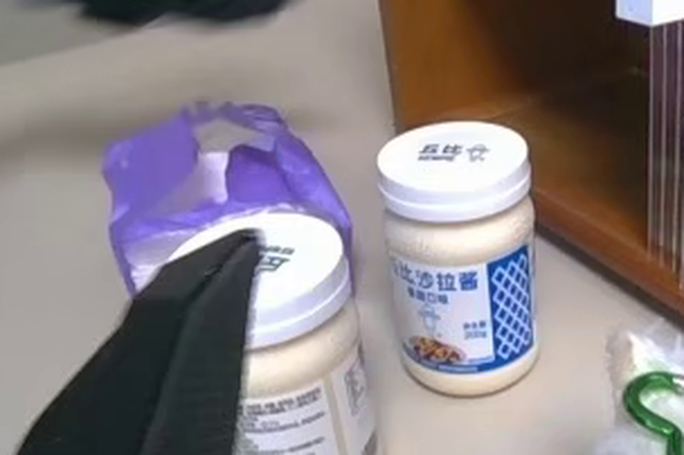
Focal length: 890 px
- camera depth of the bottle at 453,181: 29cm.
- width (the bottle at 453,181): 5cm.
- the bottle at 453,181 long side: 10cm.
